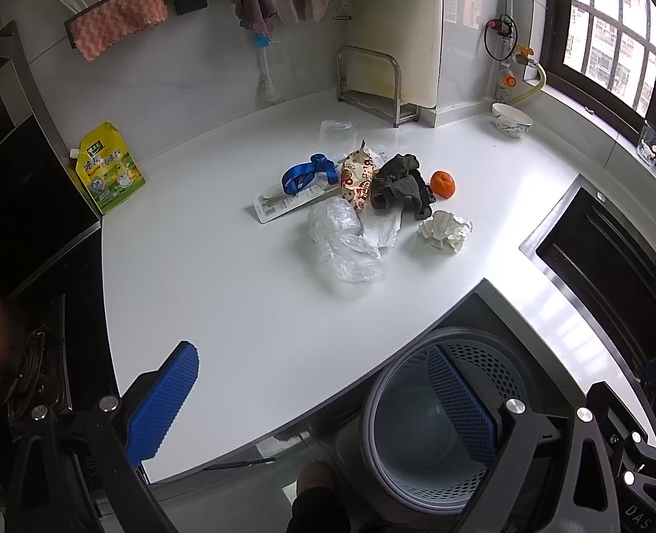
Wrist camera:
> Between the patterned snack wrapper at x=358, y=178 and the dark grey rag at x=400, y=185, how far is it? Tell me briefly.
~65 mm
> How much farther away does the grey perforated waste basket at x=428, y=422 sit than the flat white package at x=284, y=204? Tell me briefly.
Approximately 83 mm.
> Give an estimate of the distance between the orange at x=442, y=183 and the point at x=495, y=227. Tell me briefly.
It comes to 111 mm.
